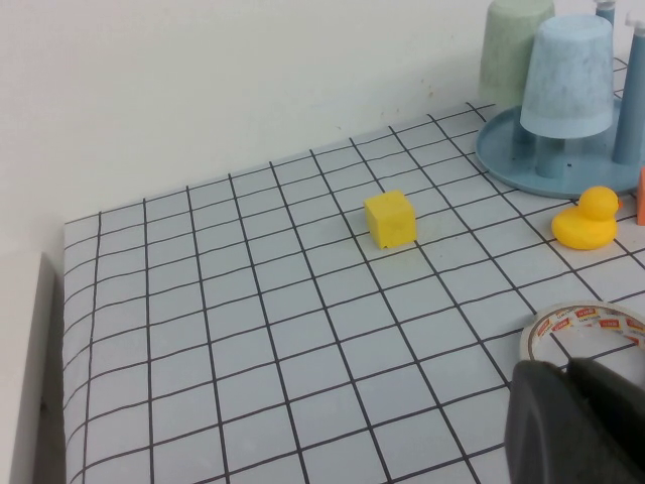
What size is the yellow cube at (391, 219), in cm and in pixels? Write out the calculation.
Physical span ≈ 4.9 cm
Edges: (383, 193), (399, 245)
Span in pixels = √((399 − 383)² + (245 − 193)²) = 54 px
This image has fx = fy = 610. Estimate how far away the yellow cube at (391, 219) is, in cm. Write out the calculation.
Depth = focal length × physical span / span in pixels = 610 × 4.9 / 54 = 55.4 cm
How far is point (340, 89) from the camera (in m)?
0.687
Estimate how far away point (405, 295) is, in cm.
50.0
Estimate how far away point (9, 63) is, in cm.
56.6
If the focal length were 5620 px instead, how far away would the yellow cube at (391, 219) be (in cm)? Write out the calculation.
Depth = focal length × physical span / span in pixels = 5620 × 4.9 / 54 = 510.0 cm
